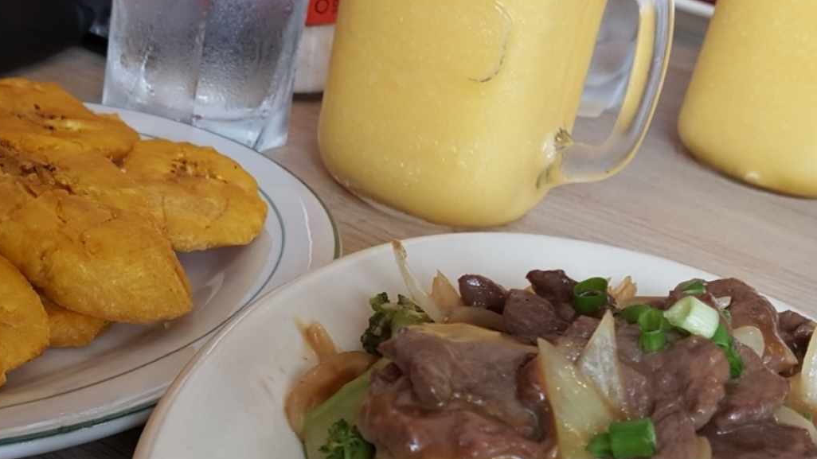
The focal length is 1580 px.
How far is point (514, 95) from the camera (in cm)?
53.7
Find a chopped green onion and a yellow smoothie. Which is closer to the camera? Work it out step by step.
Chopped green onion: pixel (626, 441), depth ≈ 34.7 cm
Yellow smoothie: pixel (459, 45), depth ≈ 52.9 cm
Compare the depths: 34.7 < 52.9
Closer: chopped green onion
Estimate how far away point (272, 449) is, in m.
0.372
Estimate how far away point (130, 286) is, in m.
0.433
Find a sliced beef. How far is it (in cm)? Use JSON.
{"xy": [435, 429], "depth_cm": 34.4}
